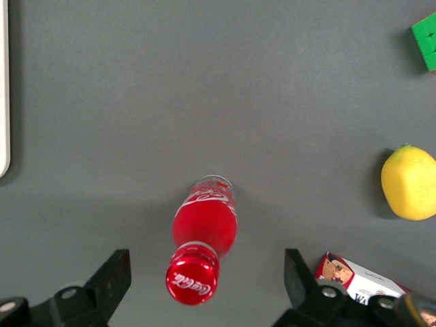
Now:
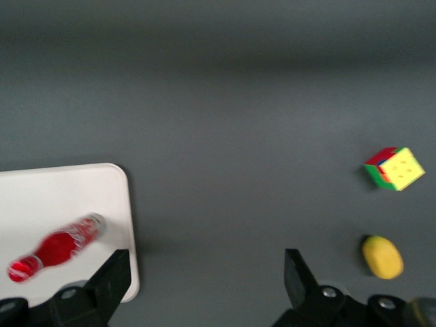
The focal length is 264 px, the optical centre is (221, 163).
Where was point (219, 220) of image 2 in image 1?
[156, 82]
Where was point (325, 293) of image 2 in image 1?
on the gripper
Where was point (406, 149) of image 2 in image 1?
out of view
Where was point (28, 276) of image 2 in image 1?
out of view
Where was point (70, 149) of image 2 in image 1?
out of view
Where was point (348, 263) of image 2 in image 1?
[356, 192]
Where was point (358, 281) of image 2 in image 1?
[367, 223]
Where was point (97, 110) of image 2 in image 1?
out of view
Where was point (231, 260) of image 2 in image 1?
[168, 154]
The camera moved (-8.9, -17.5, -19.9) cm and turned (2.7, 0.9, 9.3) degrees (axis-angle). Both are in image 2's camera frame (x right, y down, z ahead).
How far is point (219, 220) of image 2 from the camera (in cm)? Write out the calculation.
In image 1: (156, 82)
Lens distortion: small
With the camera's turn undone = (156, 82) rotated by (-2.7, -0.9, -9.3) degrees = (141, 107)
Disparity in y = 107 − 220 = -113 px
Pixels from centre = 107 − 163 = -56 px
Depth = (focal length × move down − pixels from centre × move ahead) / disparity = (264 × (-17.5) − (-56) × (-19.9)) / (-113) = (-4620 − 1114.4) / (-113) = -5734.4 / (-113) = 50.7 cm
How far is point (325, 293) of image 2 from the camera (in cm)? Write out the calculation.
In image 1: it moves with the camera, so can't triangulate
Depth by eye ≈ 9.2 cm
